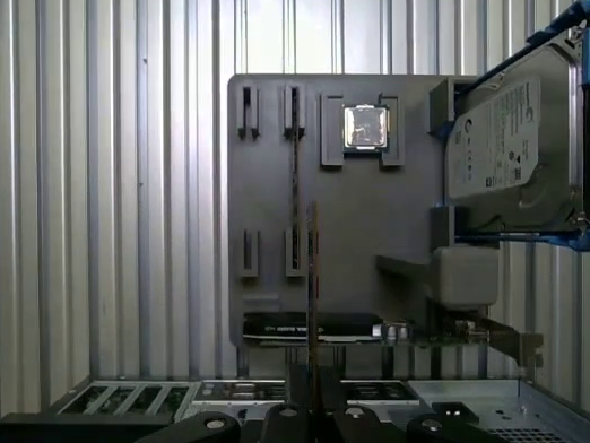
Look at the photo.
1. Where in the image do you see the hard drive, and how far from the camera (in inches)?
(505, 136), 10.7 in
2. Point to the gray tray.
(268, 193)
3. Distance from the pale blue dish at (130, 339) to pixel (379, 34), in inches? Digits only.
No pale blue dish in view
